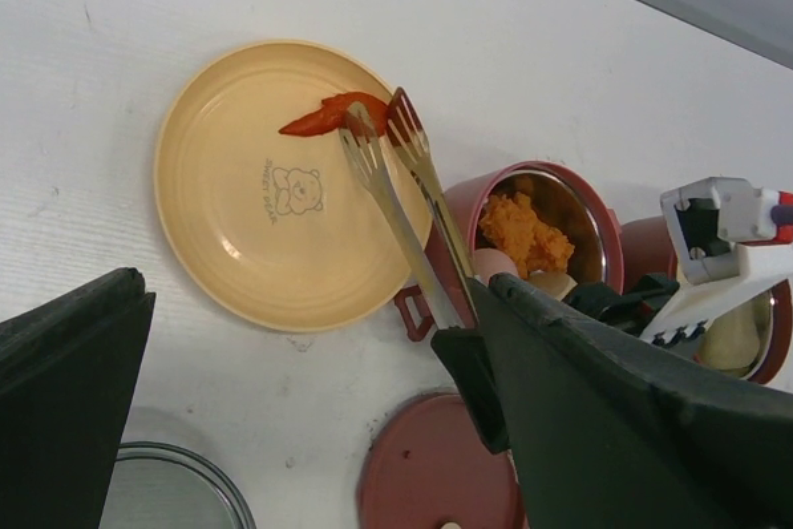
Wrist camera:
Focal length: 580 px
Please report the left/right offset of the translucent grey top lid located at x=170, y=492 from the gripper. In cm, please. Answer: 8.9 centimetres to the left
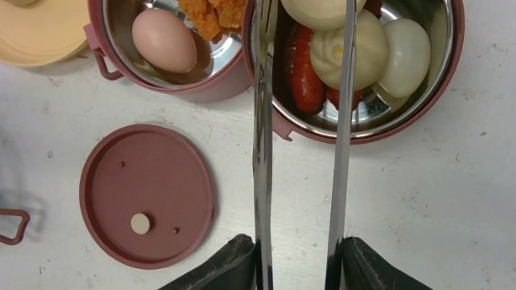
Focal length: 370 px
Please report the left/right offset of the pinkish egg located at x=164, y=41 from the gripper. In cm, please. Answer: 11.6 centimetres to the left
